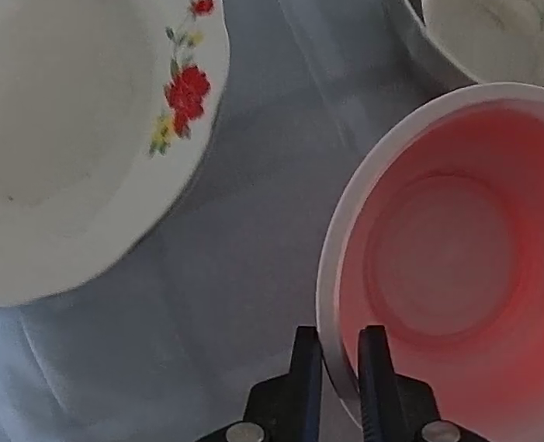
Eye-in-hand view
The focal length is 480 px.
(1) How far is the spot at pixel (498, 195) from where the picture was taken? [cm] Leave out the unit.
Solution: 16.4
(2) Checking: how far is the spot at pixel (42, 409) from my camera right now? [cm] Leave out the unit.
Solution: 19.0
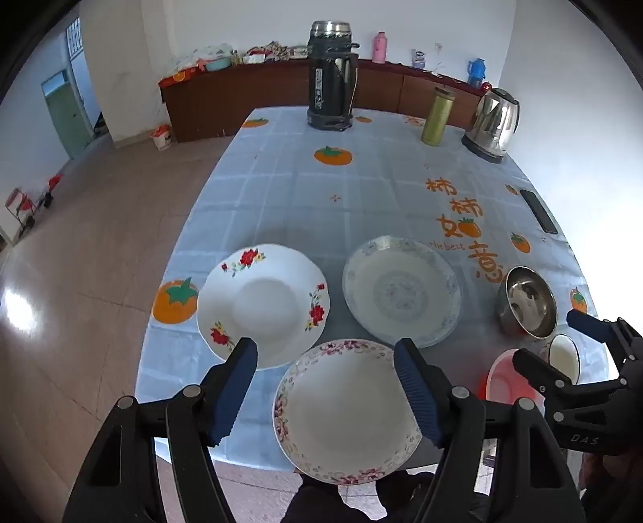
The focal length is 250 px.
(3) How far is the spot at pixel (379, 148) from where the picture was taken? [cm] Leave out the unit.
Solution: 56.8
(4) Checking: how far is the spot at pixel (127, 286) from my camera right now? [cm] Leave out the unit.
Solution: 128.7
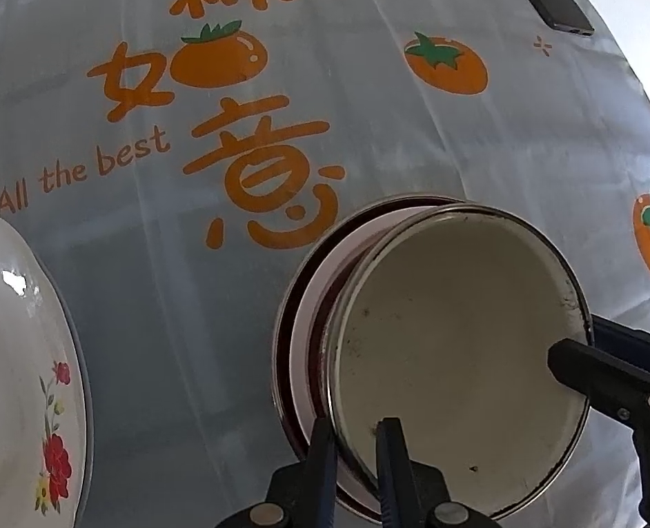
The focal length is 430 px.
(5) How far is the spot at pixel (69, 229) from where the picture was taken? [cm] Leave out the unit.
Solution: 18.4
(6) Checking: how far is the spot at pixel (407, 63) from my camera right now? [cm] Leave out the unit.
Solution: 25.1
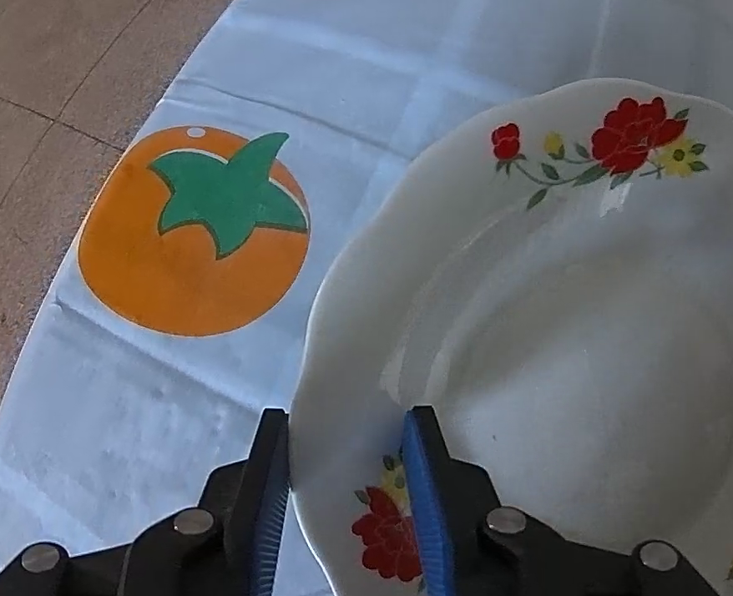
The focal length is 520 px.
(7) How far is the spot at pixel (538, 439) from where the picture was taken? [cm] Leave out the unit.
Solution: 13.4
(8) Checking: how far is the spot at pixel (191, 347) from my camera right now? [cm] Leave out the unit.
Solution: 16.0
